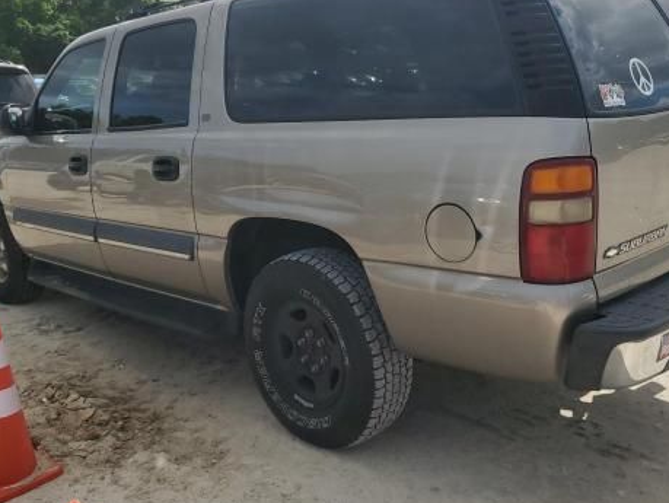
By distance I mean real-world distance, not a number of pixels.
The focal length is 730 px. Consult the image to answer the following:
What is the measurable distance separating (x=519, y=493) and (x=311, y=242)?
1.28m

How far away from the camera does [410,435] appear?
3194 millimetres

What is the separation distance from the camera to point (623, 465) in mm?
2862

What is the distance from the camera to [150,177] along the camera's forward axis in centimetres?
354

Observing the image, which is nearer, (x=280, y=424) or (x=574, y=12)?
(x=574, y=12)

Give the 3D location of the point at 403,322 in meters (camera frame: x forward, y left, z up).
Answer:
(2.60, -0.25, -0.25)

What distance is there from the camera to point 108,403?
12.0ft

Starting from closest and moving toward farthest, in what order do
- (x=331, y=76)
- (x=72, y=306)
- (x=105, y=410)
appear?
1. (x=331, y=76)
2. (x=105, y=410)
3. (x=72, y=306)

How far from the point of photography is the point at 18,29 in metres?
53.3

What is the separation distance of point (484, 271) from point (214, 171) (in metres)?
1.39

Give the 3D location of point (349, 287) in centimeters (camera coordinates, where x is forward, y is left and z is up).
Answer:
(275, -6, -14)

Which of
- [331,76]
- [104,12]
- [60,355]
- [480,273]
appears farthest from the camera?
[104,12]

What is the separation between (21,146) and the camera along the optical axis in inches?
181

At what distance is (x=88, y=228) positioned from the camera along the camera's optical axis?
4100 millimetres

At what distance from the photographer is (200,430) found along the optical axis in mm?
3315

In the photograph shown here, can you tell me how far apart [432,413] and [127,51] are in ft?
7.99

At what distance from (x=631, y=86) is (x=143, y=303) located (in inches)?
102

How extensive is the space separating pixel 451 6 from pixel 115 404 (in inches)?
97.0

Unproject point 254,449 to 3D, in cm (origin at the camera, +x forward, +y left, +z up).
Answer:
(312, 34, -84)

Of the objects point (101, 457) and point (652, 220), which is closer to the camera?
point (652, 220)

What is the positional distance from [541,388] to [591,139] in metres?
1.68

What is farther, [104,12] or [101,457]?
[104,12]

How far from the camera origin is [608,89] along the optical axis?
7.64ft
